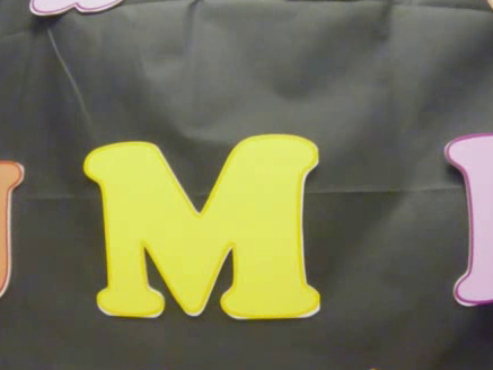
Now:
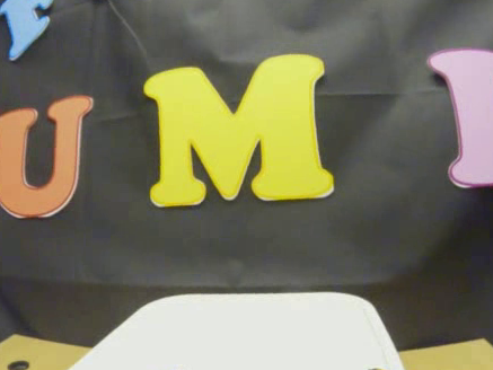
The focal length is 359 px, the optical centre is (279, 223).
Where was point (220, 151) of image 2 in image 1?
[181, 258]
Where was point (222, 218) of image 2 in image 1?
[186, 331]
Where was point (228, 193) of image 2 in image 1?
[191, 308]
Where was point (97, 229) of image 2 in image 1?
[39, 332]
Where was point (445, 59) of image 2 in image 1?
[464, 147]
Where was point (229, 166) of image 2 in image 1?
[193, 277]
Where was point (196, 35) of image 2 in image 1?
[153, 94]
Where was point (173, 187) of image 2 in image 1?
[123, 296]
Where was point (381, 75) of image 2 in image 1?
[386, 163]
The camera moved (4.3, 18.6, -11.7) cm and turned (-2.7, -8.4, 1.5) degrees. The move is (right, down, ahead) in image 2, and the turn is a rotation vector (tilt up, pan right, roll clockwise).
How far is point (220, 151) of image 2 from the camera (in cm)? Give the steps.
Same point in image 1: (181, 258)
Lens distortion: too large to triangulate
Depth by eye ≈ 65.4 cm
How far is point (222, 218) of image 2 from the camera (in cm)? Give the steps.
Same point in image 1: (186, 331)
Lens distortion: too large to triangulate
Depth by eye ≈ 66.9 cm
